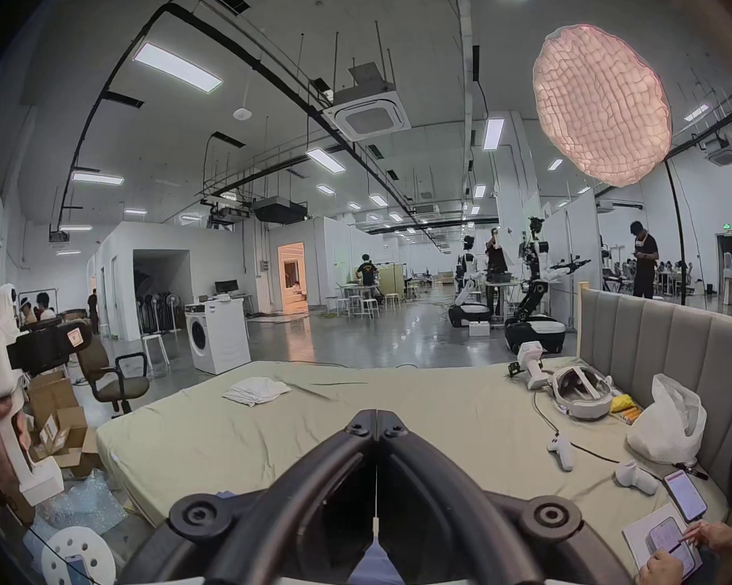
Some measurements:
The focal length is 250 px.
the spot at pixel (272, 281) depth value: 8.49 m.
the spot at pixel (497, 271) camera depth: 3.90 m.
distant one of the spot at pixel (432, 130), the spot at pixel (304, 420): The spot at pixel (432, 130).
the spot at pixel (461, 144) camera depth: 6.69 m.
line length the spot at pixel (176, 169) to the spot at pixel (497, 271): 9.64 m.
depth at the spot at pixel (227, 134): 5.45 m.
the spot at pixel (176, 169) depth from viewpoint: 6.27 m.
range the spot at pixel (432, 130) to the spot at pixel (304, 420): 7.78 m.
